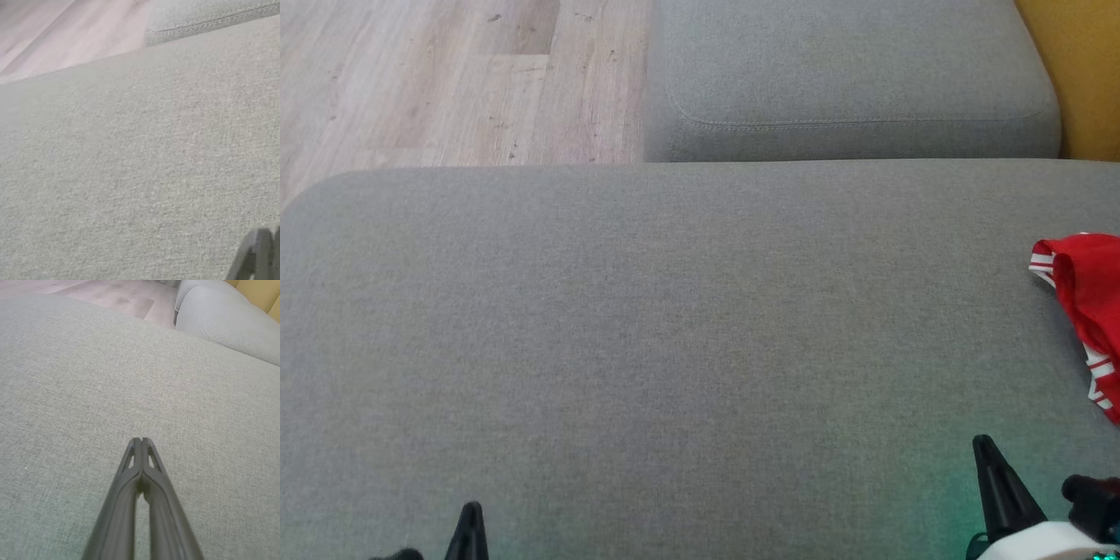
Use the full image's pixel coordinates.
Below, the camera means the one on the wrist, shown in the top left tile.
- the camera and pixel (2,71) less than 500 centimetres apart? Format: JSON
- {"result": true}
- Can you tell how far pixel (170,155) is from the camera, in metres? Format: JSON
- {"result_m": 0.273}
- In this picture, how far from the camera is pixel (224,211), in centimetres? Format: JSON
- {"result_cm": 21.8}
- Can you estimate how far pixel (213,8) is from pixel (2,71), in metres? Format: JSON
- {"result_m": 1.553}
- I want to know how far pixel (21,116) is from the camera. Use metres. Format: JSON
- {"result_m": 0.418}
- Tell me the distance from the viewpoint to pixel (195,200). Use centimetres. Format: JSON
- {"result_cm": 23.2}
